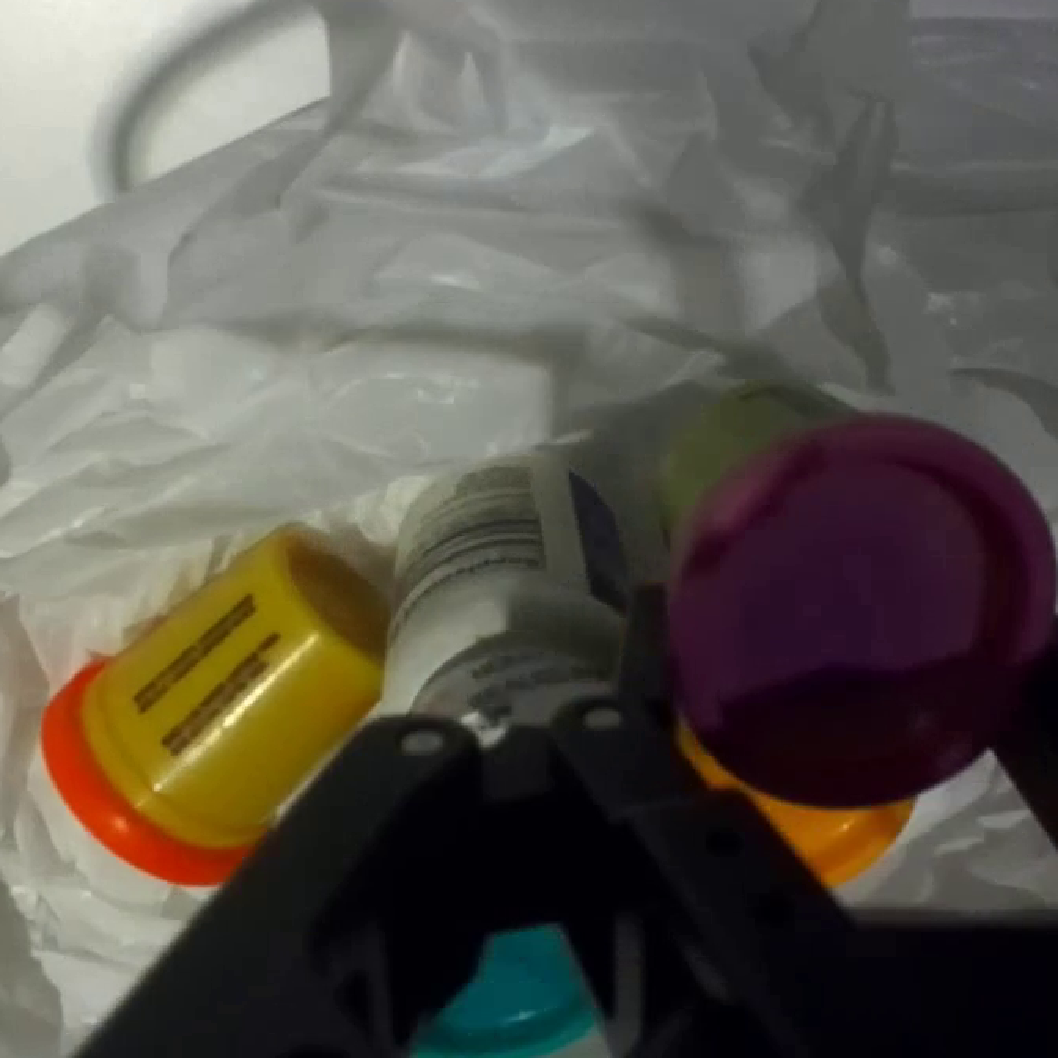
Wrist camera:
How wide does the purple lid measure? 2 inches
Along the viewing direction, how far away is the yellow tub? 8 inches
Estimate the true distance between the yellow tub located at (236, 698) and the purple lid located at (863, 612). 5 inches
